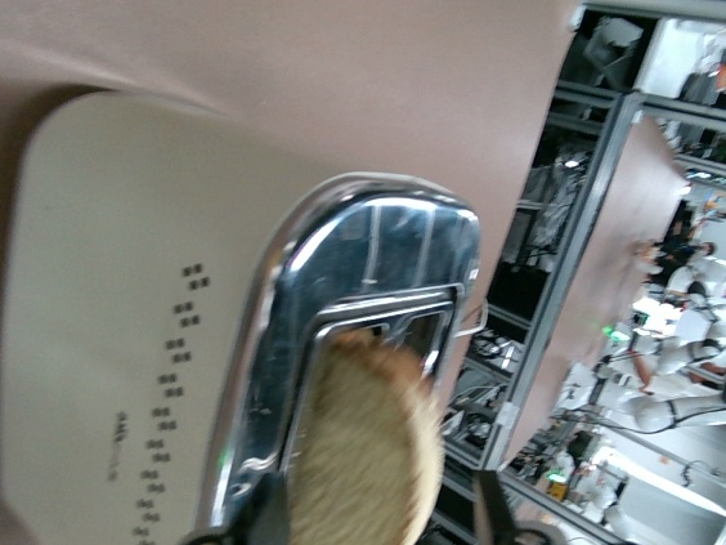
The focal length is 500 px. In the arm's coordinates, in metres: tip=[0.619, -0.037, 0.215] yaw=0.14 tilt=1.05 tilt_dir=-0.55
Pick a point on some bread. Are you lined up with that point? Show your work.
Bread: pixel (368, 443)
Spot straight below the gripper: (299, 436)
Error right in the image ≈ 0.015 m
Error up in the image ≈ -0.006 m
Image right, in the arm's axes = (cos(yaw), sin(yaw)) = (cos(0.14), sin(0.14)) = (0.990, 0.140)
Image up, in the arm's axes = (-sin(yaw), cos(yaw)) = (-0.140, 0.990)
Move = error right × image right + error up × image up = 0.015 × (0.990, 0.140) + (-0.006) × (-0.140, 0.990) = (0.016, -0.004) m
Goal = tip + move = (0.619, -0.037) + (0.016, -0.004) = (0.635, -0.041) m
Length of the move = √(0.016² + (-0.004)²) = 0.016 m
Lined up (within 0.02 m)? 0.016 < 0.02, so yes
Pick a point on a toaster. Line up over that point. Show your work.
Toaster: pixel (117, 295)
Spot straight below the gripper: (299, 436)
Error right in the image ≈ -0.012 m
Error up in the image ≈ 0.038 m
Image right, in the arm's axes = (cos(yaw), sin(yaw)) = (cos(0.14), sin(0.14)) = (0.990, 0.140)
Image up, in the arm's axes = (-sin(yaw), cos(yaw)) = (-0.140, 0.990)
Move = error right × image right + error up × image up = -0.012 × (0.990, 0.140) + 0.038 × (-0.140, 0.990) = (-0.017, 0.036) m
Goal = tip + move = (0.619, -0.037) + (-0.017, 0.036) = (0.602, -0.001) m
Length of the move = √((-0.017)² + 0.036²) = 0.040 m
Lined up already (within 0.02 m)? 0.040 ≥ 0.02, so no
